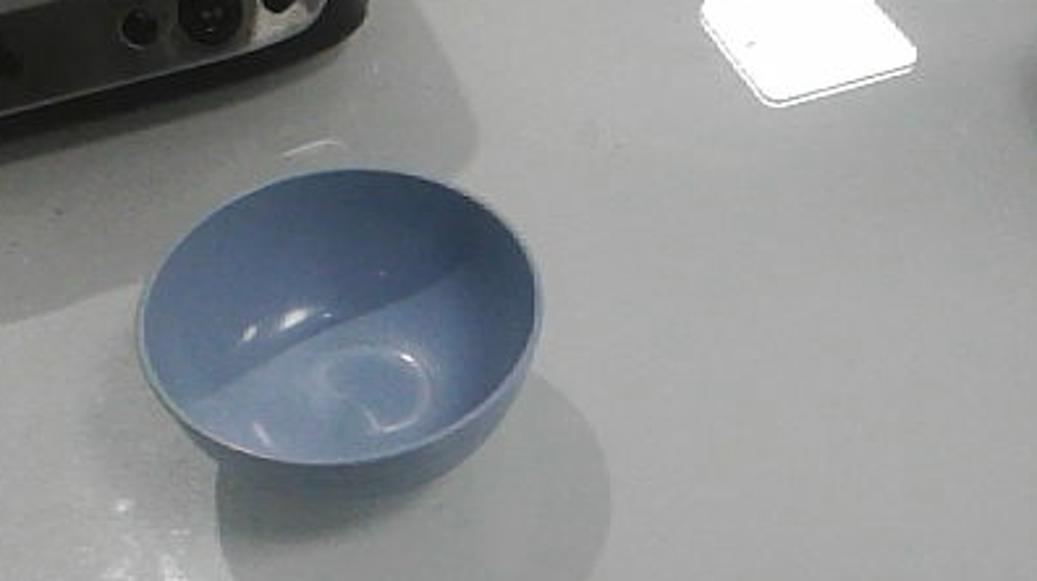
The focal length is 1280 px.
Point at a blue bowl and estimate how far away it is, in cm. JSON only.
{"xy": [341, 325], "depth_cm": 48.1}
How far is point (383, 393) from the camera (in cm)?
46.8
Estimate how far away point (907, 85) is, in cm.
56.5
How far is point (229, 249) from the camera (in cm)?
45.9
